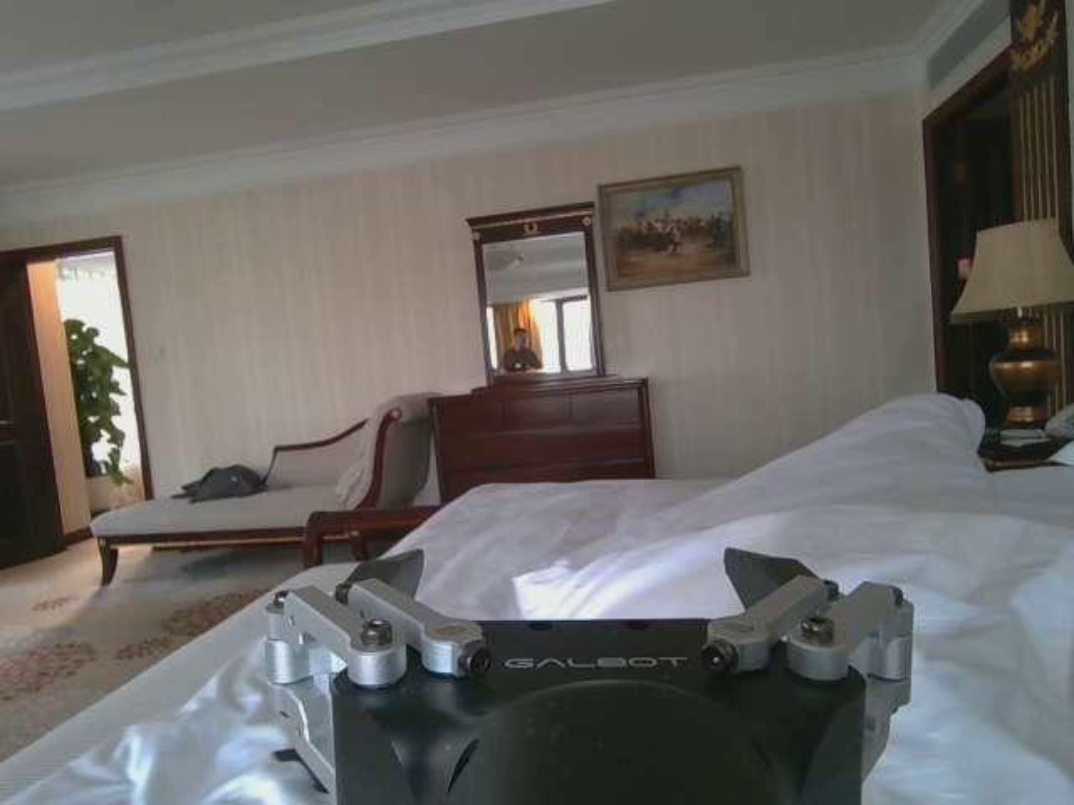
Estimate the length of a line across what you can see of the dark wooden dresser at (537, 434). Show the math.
Real span ~ 113.3 cm
Edges: (434, 447), (648, 421)
Apparent span = sqrt((648 - 434)**2 + (447 - 421)**2) = 216 px
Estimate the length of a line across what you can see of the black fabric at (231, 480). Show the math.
Real span ~ 45.8 cm
Edges: (184, 487), (260, 477)
Apparent span = sqrt((260 - 184)**2 + (487 - 477)**2) = 77 px
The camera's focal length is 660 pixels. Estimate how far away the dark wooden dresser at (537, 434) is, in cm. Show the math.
Depth = focal length * real span / apparent span = 660 * 113.3 / 216 = 346.2 cm
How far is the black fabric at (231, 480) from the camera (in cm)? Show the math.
Depth = focal length * real span / apparent span = 660 * 45.8 / 77 = 392.6 cm
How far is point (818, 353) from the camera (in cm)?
365.3
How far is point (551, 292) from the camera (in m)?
3.815
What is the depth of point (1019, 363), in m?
2.293
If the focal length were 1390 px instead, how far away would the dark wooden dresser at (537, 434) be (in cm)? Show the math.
Depth = focal length * real span / apparent span = 1390 * 113.3 / 216 = 729.1 cm
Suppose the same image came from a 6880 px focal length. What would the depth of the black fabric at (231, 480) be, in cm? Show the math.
Depth = focal length * real span / apparent span = 6880 * 45.8 / 77 = 4092.3 cm
